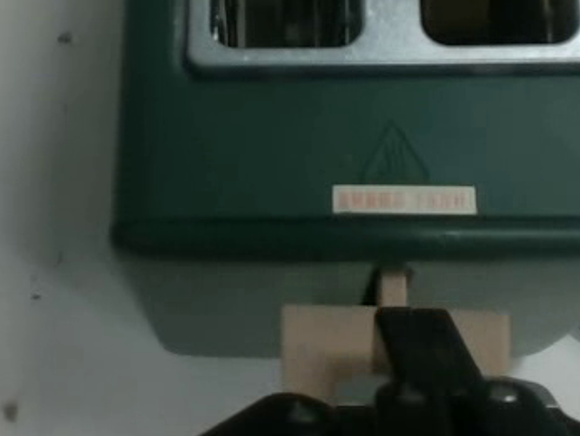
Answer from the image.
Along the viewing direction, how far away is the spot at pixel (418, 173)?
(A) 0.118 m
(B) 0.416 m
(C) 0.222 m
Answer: C
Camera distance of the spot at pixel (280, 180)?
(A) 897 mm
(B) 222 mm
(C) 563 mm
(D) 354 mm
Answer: B
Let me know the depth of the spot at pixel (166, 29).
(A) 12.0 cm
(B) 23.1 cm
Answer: B
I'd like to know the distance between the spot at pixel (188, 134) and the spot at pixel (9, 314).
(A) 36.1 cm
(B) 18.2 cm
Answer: B
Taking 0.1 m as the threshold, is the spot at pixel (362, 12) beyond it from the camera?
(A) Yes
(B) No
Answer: A
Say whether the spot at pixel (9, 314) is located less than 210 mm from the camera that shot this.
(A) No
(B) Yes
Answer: A
